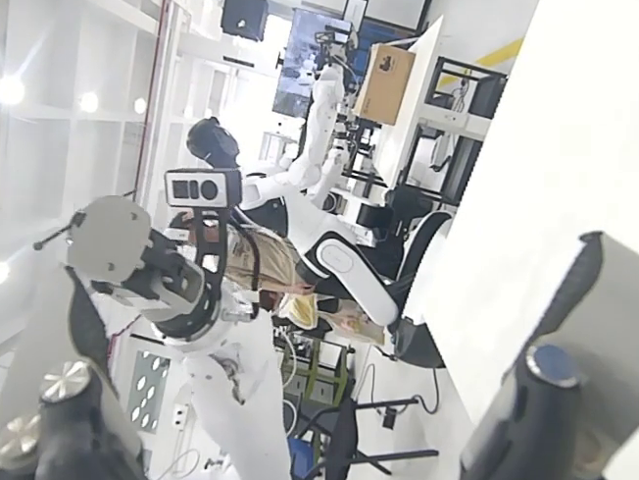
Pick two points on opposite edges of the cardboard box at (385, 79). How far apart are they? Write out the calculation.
Real size ≈ 30.3 cm
Opposite edges: (375, 122), (394, 47)
Size in pixels = √((394 − 375)² + (122 − 47)²) = 77 px
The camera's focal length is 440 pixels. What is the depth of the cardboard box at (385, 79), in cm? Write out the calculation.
Distance from the camera = focal length × real size ÷ size in pixels = 440 × 30.3 ÷ 77 = 173.1 cm
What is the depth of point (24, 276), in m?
4.25
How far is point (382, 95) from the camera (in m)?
1.78
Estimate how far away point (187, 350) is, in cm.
40.2
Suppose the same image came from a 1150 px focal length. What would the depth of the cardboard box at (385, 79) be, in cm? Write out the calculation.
Distance from the camera = focal length × real size ÷ size in pixels = 1150 × 30.3 ÷ 77 = 452.5 cm
